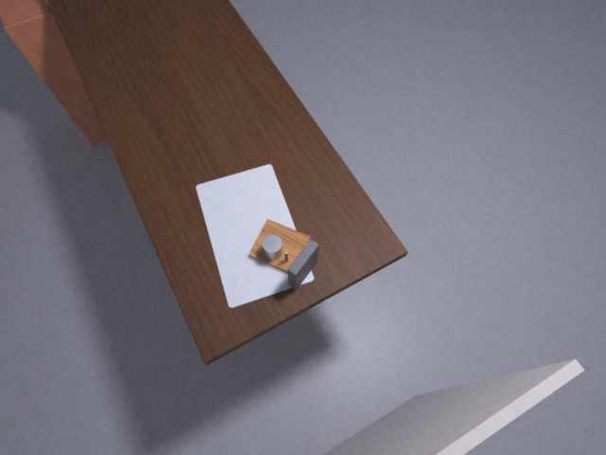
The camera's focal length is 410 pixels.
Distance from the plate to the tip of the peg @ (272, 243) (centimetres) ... 5.0
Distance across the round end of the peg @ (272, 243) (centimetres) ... 4.6
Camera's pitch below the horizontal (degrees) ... 65
